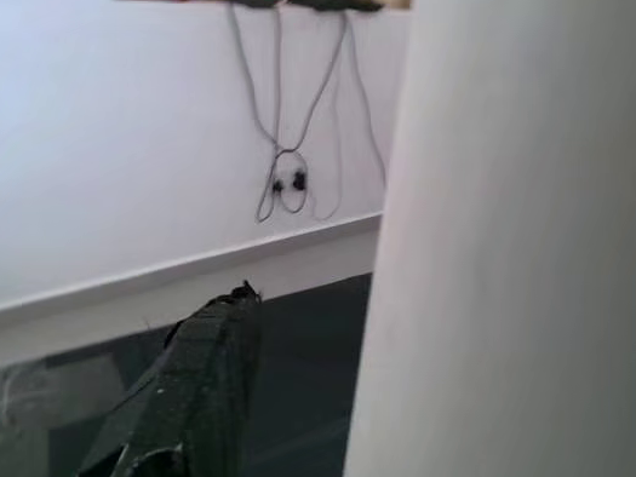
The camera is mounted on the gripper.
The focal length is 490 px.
In this picture, how far from the camera is pixel <18, 452>?
Answer: The camera is 29.5cm from pixel <18, 452>.
What's the depth to pixel <632, 64>?
Answer: Roughly 3.3cm from the viewpoint.
From the camera, how far is pixel <108, 466>?
Answer: Depth: 6.3cm.
In this image, which is closer: pixel <167, 383> or pixel <635, 97>?
Answer: Pixel <635, 97> is nearer.
distance from camera to pixel <229, 340>?
Answer: Maybe 8.2cm.
How far away does pixel <248, 356> sit from the point where this was shot?
Answer: That's 9.2cm.
